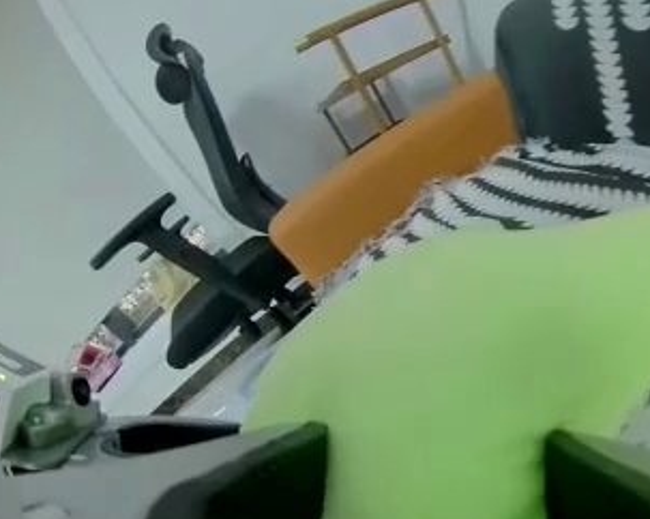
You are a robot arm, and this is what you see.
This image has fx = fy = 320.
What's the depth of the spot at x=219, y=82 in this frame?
140.0 cm
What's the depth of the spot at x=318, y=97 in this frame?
141.0 cm
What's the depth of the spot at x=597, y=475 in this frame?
4.5 cm
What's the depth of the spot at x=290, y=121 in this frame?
145.0 cm
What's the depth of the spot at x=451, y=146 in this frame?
60.8 cm
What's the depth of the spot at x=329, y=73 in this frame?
137.0 cm
